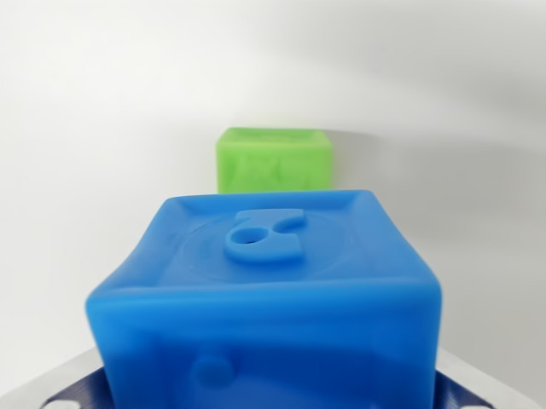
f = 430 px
> Determine whether the spot at pixel (229, 179) or the spot at pixel (109, 139) is closer to the camera.
spot at pixel (229, 179)
